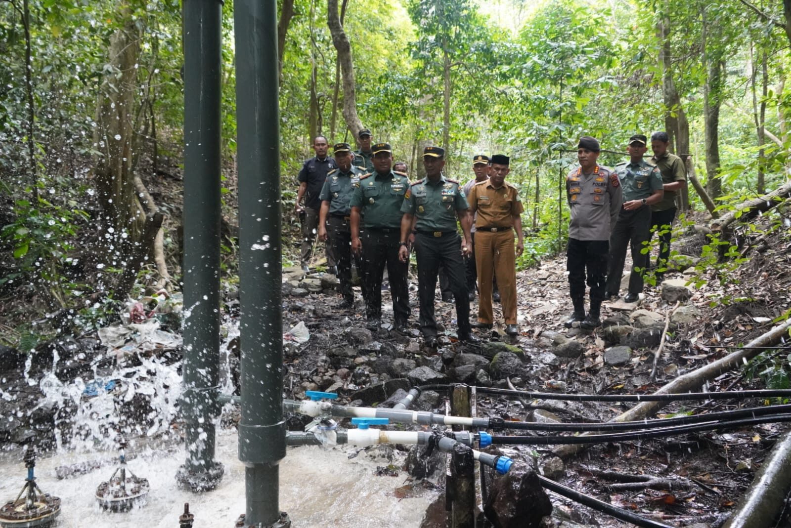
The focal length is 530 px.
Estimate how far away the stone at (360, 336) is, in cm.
568.8
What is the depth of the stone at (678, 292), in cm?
612.7
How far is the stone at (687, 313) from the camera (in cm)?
523.8
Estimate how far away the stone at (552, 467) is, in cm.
285.4
